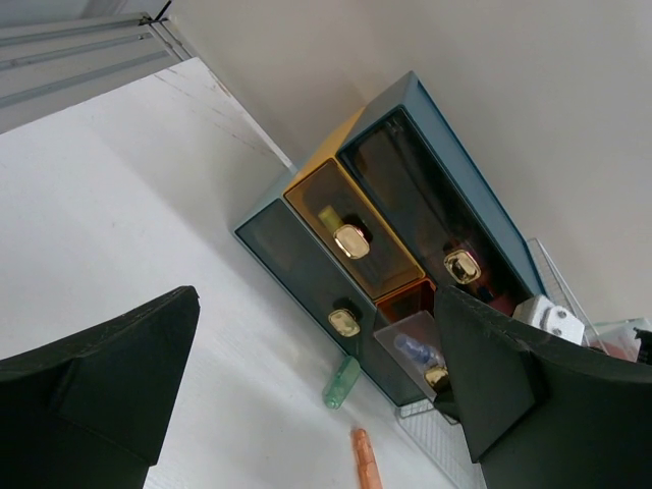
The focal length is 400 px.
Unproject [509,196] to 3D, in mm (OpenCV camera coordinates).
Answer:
(296, -88, 649)

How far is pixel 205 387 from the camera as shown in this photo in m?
0.333

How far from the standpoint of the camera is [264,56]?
597 millimetres

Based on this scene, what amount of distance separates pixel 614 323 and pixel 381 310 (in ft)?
1.834

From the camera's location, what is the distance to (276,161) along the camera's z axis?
608 mm

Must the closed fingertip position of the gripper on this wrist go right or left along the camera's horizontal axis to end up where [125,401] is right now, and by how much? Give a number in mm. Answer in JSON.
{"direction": "left", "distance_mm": 45}

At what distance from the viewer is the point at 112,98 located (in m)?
0.406

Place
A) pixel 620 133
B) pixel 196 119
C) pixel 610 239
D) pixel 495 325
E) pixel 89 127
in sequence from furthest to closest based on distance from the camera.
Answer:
pixel 610 239
pixel 620 133
pixel 196 119
pixel 89 127
pixel 495 325

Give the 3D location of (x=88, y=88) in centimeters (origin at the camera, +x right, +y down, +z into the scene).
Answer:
(-24.3, -16.3, 39.8)

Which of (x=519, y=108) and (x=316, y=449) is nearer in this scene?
(x=316, y=449)

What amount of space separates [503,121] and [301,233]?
372 mm

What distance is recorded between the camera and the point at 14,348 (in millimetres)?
243

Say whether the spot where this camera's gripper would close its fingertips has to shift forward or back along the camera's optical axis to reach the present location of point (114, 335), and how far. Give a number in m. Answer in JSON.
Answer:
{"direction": "back", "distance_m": 0.054}

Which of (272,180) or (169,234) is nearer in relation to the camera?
(169,234)

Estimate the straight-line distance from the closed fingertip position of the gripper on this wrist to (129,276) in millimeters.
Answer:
238

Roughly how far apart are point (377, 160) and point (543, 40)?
343 millimetres

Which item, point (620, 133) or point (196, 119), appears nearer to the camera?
point (196, 119)

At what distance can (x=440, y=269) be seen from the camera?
0.414 m

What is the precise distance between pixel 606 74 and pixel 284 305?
52.4 centimetres

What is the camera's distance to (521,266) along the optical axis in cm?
44.0

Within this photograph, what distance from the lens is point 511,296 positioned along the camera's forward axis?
1.357 ft

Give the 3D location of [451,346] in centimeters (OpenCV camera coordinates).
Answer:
(4.0, 3.2, 13.0)

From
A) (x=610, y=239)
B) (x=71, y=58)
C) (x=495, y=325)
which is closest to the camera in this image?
(x=495, y=325)

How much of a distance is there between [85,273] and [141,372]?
0.235 metres

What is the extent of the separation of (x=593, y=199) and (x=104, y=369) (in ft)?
2.367

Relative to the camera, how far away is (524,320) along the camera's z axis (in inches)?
11.69

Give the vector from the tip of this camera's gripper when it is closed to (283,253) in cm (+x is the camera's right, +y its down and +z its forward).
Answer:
(-4.5, -1.3, 29.7)
